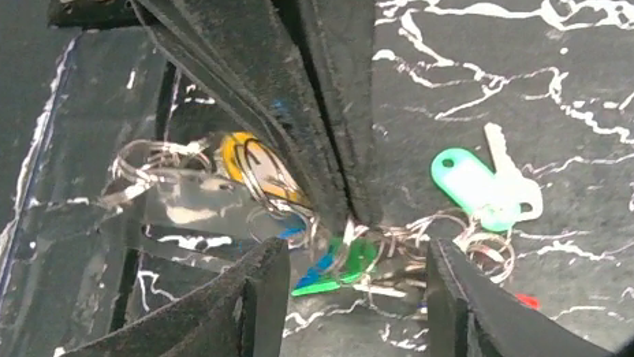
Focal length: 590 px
Work out how far left or right the green-tagged key at column 462, row 174 is from the claw.
A. right: 46 millimeters
B. left: 46 millimeters
Answer: A. right: 46 millimeters
After a 200 millimeters push forward along its pointing axis, is the end effector still shy of the green-tagged key at column 462, row 174?
A. Yes
B. No
Answer: B. No
